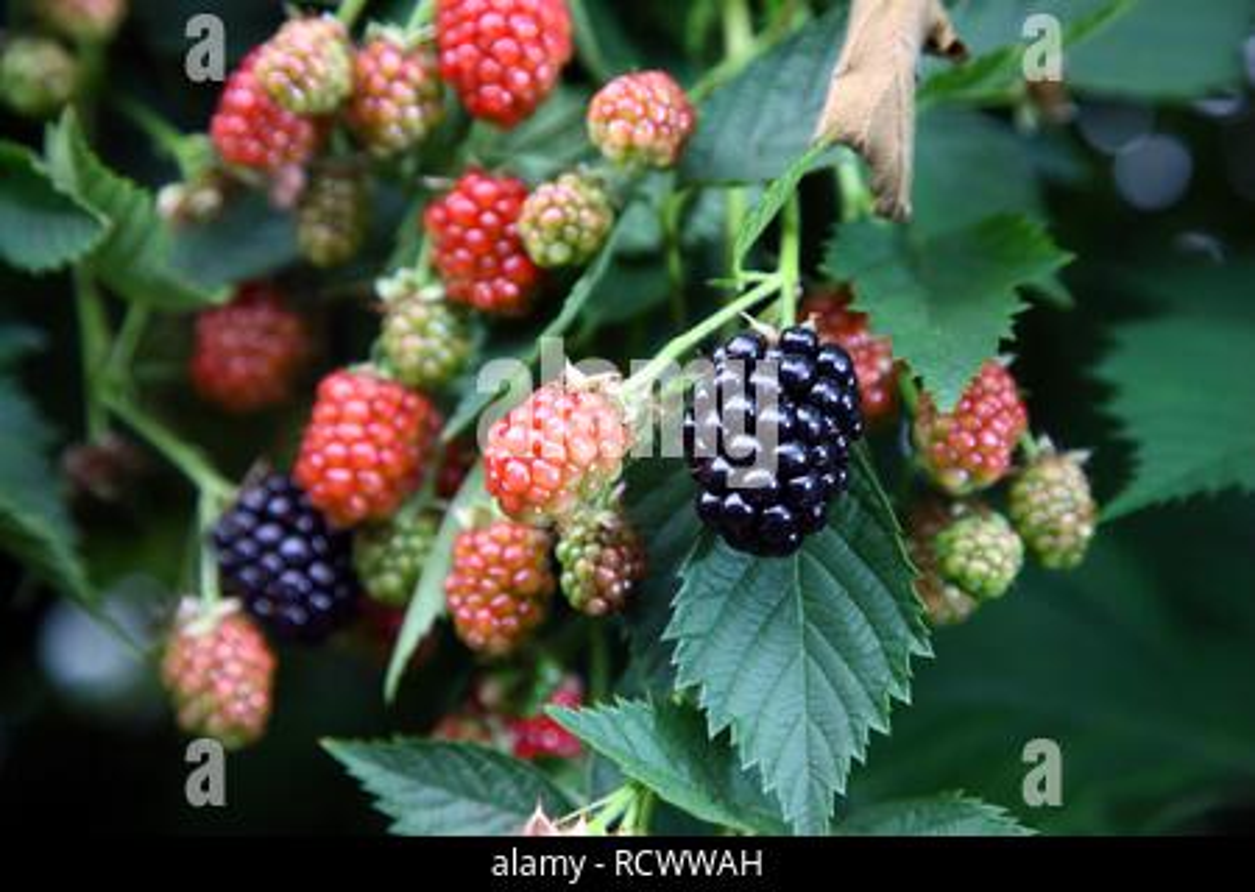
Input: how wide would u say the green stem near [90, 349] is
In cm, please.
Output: Around 0.3 centimeters.
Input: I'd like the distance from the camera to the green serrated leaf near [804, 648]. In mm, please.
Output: Around 277 millimeters.
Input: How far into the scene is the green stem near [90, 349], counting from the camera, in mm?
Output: Around 345 millimeters.
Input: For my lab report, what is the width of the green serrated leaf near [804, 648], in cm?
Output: Around 2.5 centimeters.
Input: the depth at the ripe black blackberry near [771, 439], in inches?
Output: Around 10.5 inches.
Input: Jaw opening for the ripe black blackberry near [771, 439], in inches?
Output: Around 0.7 inches.
